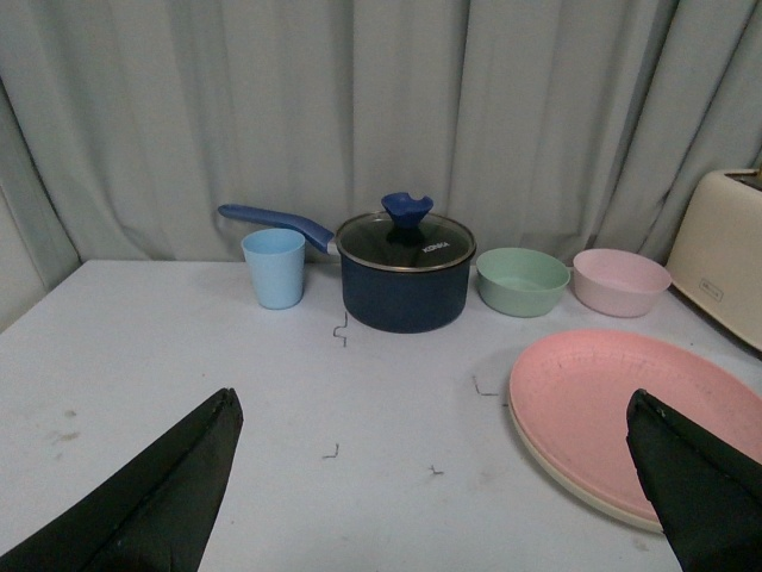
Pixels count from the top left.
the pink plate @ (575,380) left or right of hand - right
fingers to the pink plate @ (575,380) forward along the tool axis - 296 millimetres
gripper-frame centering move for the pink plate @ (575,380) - right by 191 millimetres; down by 250 millimetres
